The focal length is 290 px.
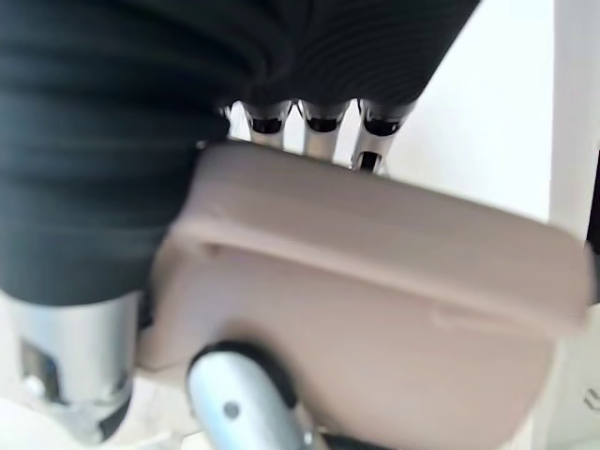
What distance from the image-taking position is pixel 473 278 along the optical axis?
0.200 feet

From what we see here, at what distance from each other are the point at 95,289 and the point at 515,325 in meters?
0.094

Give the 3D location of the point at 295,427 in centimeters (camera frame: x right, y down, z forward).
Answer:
(0.3, 5.6, 8.8)

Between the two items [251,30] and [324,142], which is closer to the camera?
[251,30]

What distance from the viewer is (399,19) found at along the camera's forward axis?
0.060 meters

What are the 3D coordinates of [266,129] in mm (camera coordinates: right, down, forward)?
(-8, -48, 129)

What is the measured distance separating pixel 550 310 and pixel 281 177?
0.203 feet

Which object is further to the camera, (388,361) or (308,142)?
(308,142)

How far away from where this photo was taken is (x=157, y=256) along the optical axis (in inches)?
2.84

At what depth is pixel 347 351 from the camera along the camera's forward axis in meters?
0.078

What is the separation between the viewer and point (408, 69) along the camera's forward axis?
0.075 metres

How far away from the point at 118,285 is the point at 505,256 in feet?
0.277

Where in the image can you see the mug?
(376, 281)

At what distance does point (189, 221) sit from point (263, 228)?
1.6cm

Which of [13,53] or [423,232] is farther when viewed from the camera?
[423,232]

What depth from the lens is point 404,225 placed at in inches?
2.47

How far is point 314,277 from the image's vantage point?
0.073 m

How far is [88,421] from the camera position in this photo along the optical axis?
7.9 centimetres
